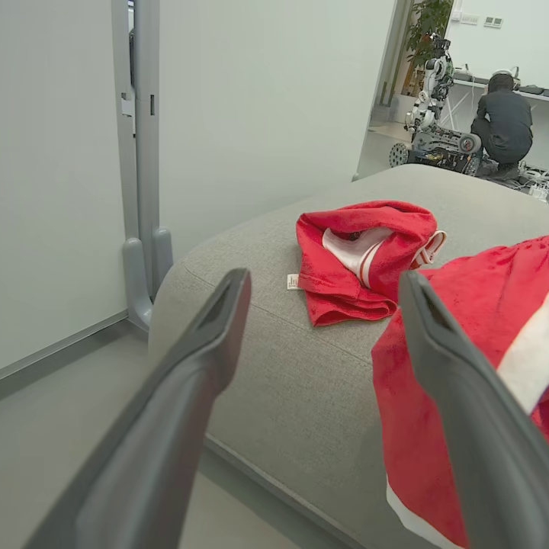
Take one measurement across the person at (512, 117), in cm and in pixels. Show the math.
Real size ~ 41.4 cm
Edge pixels: (479, 137), (531, 107)
Apparent size = sqrt((531 - 479)**2 + (137 - 107)**2) = 60 px
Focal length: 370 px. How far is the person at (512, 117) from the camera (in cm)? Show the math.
Distance from the camera = focal length * real size / apparent size = 370 * 41.4 / 60 = 255.3 cm
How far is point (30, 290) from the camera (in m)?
0.583
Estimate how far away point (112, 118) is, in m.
0.600
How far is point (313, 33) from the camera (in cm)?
95.3
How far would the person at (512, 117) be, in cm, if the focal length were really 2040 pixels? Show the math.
Distance from the camera = focal length * real size / apparent size = 2040 * 41.4 / 60 = 1407.6 cm
